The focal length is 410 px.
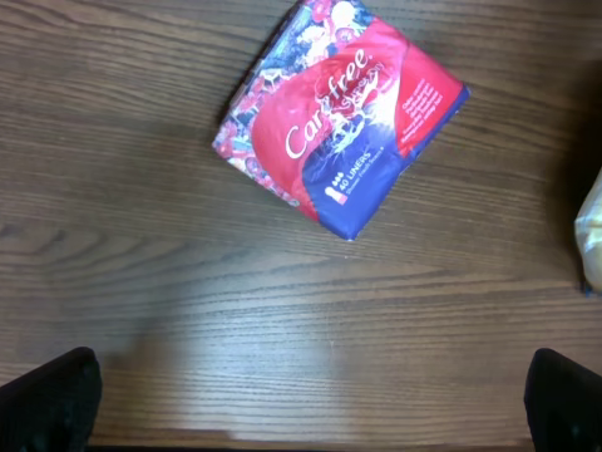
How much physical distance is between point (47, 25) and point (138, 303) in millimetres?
213

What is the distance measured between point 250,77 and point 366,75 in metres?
0.074

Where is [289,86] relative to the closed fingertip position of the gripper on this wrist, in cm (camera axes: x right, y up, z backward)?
(-0.8, 12.1, -15.9)

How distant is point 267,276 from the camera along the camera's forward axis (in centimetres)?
34.5

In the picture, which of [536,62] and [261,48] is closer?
[261,48]

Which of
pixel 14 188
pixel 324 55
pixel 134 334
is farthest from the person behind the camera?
pixel 134 334

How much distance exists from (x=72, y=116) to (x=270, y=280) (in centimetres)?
19.4

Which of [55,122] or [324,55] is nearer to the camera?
[324,55]

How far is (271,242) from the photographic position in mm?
337

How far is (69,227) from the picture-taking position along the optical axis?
315mm

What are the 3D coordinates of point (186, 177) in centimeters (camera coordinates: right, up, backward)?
(-8.8, 3.7, -31.4)

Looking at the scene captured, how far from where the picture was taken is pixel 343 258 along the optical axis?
348 mm

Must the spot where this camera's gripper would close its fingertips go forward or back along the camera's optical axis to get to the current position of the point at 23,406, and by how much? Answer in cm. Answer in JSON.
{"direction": "back", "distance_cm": 2.2}

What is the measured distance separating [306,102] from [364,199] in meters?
0.072

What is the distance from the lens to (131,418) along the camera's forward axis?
0.370 metres

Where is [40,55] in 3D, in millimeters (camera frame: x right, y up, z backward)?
(-179, 117, -280)

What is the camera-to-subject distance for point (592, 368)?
1.369 ft

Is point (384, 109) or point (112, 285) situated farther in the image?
point (112, 285)

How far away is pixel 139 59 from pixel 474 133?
26.3cm

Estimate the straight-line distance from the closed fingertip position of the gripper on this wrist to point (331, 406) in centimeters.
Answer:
32.9

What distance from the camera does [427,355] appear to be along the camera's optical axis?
38.8cm

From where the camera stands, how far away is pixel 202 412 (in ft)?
1.236

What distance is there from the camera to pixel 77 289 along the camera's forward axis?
33.0 cm

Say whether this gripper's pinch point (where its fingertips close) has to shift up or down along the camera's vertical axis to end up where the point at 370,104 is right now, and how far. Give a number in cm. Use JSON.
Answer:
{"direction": "up", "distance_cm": 10.9}

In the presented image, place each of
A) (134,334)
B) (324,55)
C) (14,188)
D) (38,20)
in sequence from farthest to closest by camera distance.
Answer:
(134,334), (14,188), (38,20), (324,55)

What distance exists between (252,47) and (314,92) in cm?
7.4

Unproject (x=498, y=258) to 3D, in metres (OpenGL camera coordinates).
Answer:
(0.179, -0.029, -0.366)
